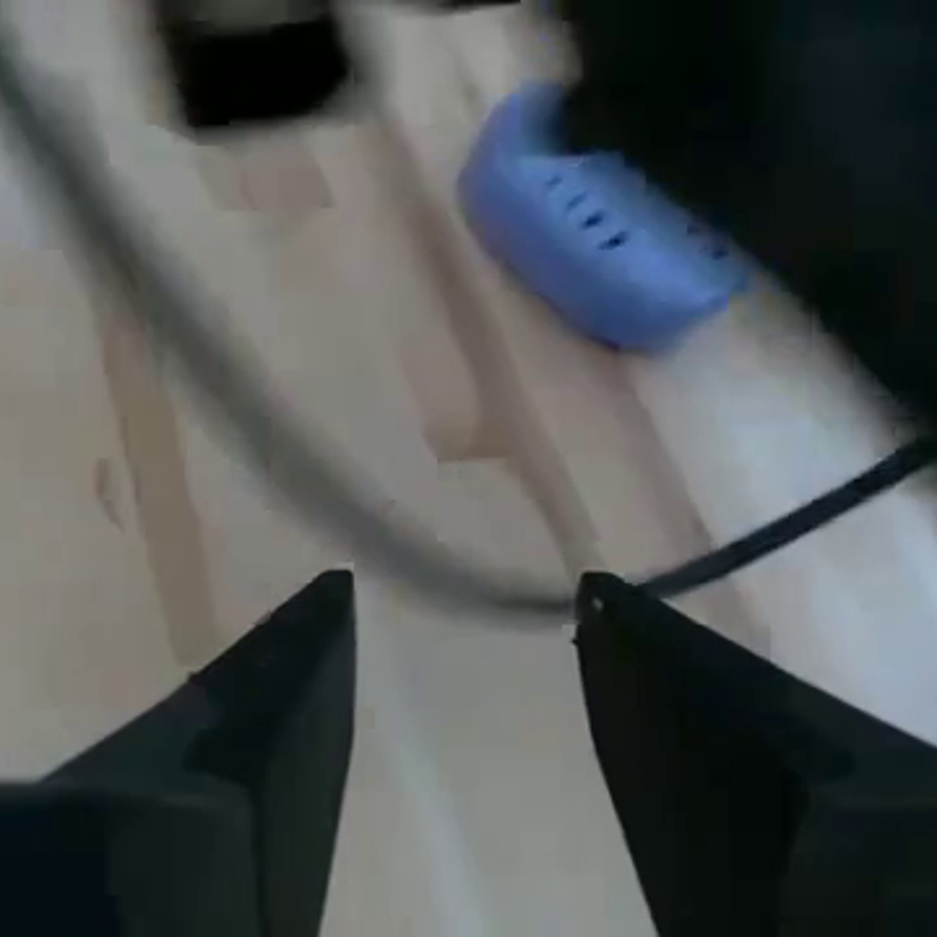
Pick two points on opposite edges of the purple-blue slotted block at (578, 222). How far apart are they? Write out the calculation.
True span ≈ 10.2 cm
Opposite edges: (480, 132), (693, 327)
Span in the image = sqrt((693 - 480)^2 + (327 - 132)^2) = 289 px
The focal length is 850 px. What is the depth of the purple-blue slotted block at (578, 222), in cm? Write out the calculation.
Depth = focal length * true span / span in the image = 850 * 10.2 / 289 = 30.0 cm
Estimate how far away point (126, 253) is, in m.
0.250
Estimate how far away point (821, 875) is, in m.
0.058
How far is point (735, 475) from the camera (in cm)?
30.1
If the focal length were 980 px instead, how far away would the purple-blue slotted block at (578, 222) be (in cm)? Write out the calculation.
Depth = focal length * true span / span in the image = 980 * 10.2 / 289 = 34.6 cm
